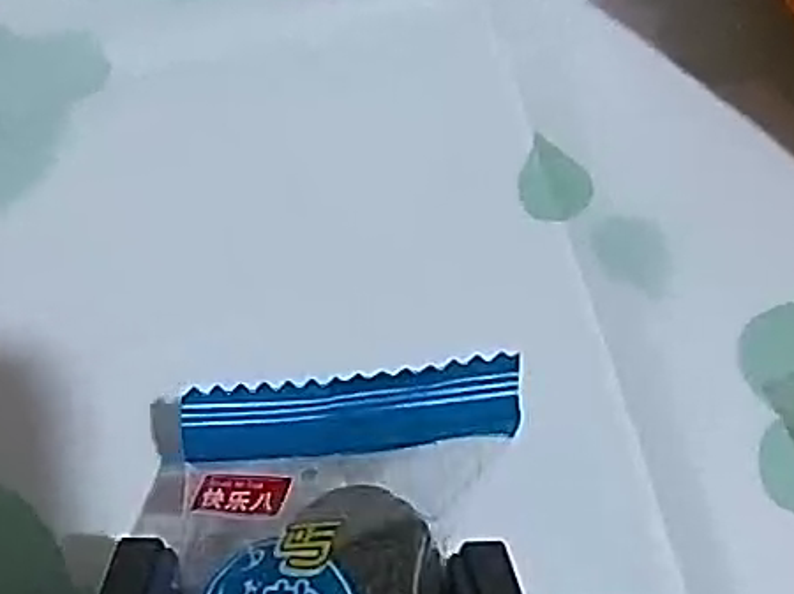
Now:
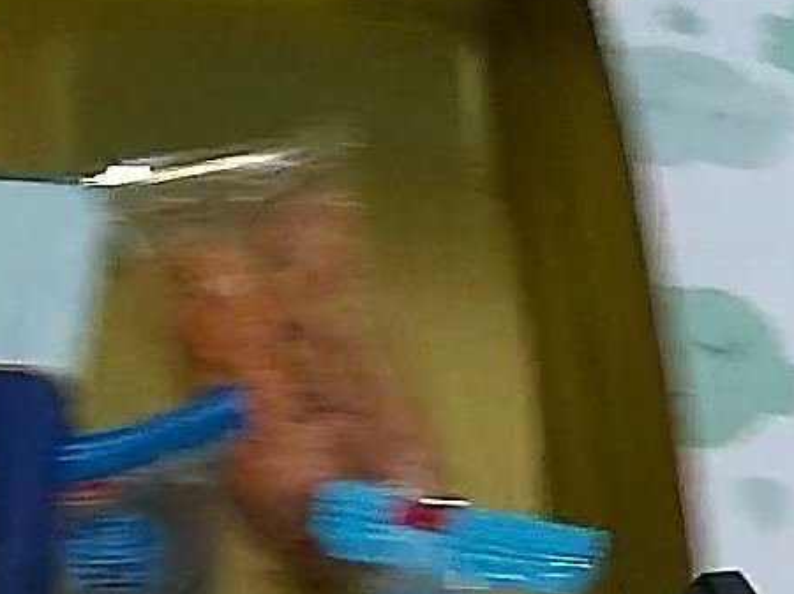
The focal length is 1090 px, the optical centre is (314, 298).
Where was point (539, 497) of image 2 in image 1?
out of view
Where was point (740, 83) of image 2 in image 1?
out of view
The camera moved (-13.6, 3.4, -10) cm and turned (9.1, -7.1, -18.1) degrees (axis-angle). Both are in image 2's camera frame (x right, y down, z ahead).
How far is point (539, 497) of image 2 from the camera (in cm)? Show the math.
In image 1: out of view, so can't triangulate
Estimated depth: about 21.1 cm
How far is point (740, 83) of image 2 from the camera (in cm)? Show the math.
In image 1: out of view, so can't triangulate
Estimated depth: about 27.8 cm
